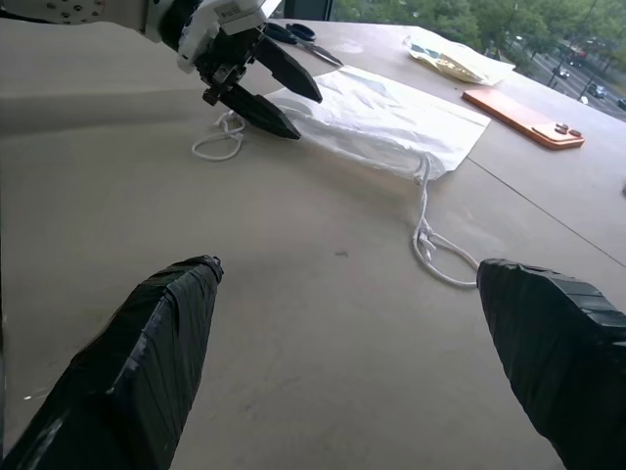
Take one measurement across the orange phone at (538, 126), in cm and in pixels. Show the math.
Actual size: about 15.7 cm
Endpoints: (465, 92), (579, 146)
Size in pixels = sqrt((579 - 465)^2 + (146 - 92)^2) = 126 px
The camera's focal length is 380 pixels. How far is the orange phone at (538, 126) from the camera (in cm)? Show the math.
Distance from the camera = focal length * actual size / size in pixels = 380 * 15.7 / 126 = 47.3 cm
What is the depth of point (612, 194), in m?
0.389
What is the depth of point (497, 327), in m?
0.091
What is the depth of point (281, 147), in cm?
33.7
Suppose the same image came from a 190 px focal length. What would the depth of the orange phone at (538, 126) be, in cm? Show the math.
Distance from the camera = focal length * actual size / size in pixels = 190 * 15.7 / 126 = 23.7 cm
